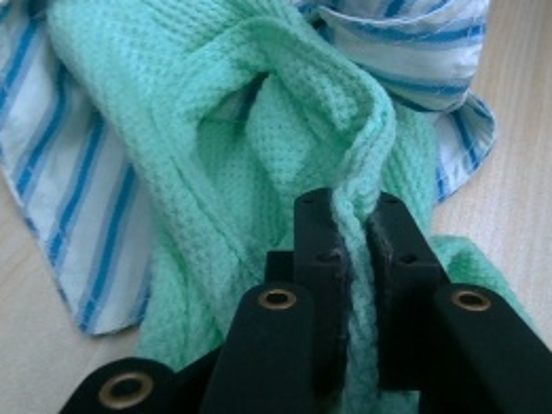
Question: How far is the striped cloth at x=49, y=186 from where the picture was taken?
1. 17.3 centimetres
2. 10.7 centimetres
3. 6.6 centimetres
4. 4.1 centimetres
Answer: 2

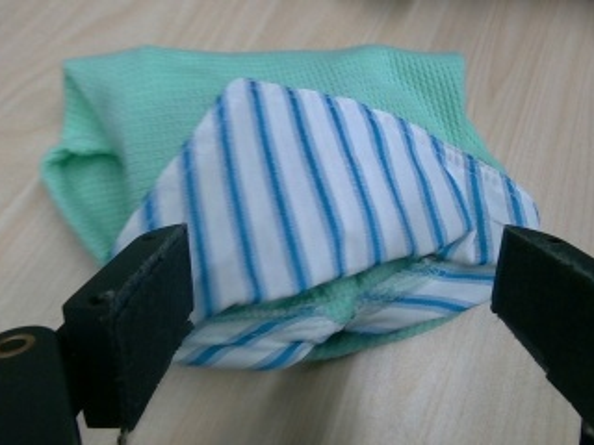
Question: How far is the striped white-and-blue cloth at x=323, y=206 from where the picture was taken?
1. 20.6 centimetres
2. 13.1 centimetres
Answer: 2

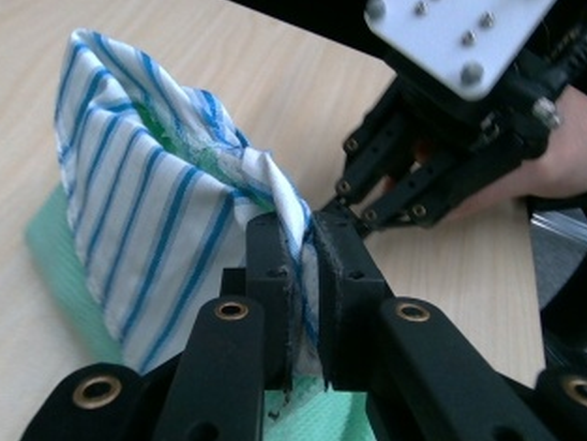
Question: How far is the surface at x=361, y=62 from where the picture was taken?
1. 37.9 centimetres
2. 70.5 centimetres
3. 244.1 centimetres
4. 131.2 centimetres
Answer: 1

